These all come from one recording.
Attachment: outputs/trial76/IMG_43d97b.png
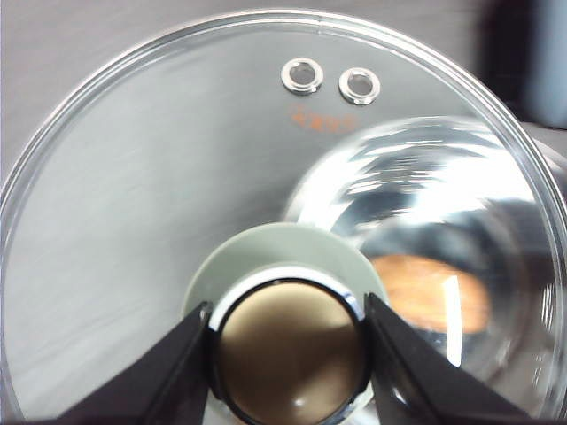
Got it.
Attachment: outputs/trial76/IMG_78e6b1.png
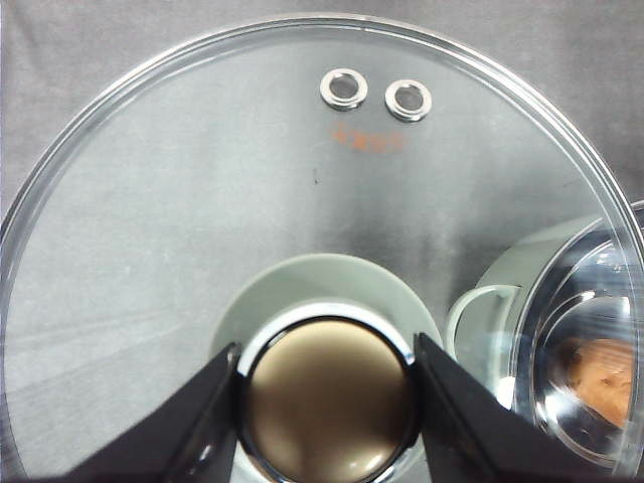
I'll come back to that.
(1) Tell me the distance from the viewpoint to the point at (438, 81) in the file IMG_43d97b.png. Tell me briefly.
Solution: Estimated at 0.227 meters.
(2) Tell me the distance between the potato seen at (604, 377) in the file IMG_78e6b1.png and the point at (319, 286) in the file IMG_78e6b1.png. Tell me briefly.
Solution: The distance is about 0.286 meters.
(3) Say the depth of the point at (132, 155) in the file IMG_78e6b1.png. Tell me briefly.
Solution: It's about 0.444 meters away.
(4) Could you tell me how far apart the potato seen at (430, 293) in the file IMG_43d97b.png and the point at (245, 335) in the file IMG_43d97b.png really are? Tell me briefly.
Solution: About 0.289 meters.
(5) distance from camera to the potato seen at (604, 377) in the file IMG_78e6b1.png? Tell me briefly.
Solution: It's roughly 0.317 meters from the lens.
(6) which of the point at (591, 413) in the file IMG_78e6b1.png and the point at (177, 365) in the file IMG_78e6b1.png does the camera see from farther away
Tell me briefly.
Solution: The point at (177, 365) in the file IMG_78e6b1.png is the farther one.
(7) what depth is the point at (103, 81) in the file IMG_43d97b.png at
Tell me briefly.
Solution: I'd estimate 0.206 meters.
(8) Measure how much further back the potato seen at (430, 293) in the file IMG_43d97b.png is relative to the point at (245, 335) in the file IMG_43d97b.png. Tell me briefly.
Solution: Around 0.254 meters deeper.
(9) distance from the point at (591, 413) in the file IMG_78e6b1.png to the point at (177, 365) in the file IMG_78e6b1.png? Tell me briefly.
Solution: About 0.335 meters apart.
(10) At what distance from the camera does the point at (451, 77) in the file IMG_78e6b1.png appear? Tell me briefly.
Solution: The camera is 0.457 meters from the point at (451, 77) in the file IMG_78e6b1.png.
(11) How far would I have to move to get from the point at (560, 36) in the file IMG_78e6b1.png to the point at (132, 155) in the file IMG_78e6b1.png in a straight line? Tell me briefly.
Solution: I get 0.443 meters.
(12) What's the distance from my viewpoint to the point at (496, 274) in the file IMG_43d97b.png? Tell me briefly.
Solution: It's 0.357 meters away.
